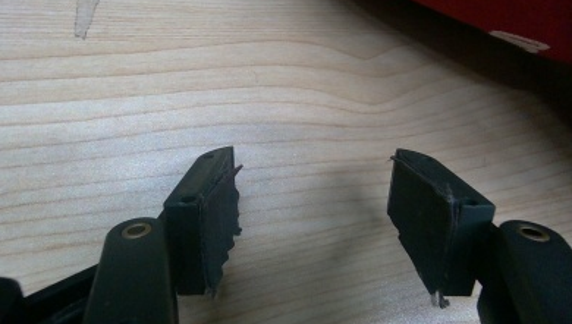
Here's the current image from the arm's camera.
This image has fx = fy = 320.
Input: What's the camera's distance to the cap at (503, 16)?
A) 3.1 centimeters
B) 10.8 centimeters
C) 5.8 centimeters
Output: B
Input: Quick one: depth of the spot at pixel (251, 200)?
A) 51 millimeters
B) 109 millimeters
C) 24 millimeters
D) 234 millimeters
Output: B
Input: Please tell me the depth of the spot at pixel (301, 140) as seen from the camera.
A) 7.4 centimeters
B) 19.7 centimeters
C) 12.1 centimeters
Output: C
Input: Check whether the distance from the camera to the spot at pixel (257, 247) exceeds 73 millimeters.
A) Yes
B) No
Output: A
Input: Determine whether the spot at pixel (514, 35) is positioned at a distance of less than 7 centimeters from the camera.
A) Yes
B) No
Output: B
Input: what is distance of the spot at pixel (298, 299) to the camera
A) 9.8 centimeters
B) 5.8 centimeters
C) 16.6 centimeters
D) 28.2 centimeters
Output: A
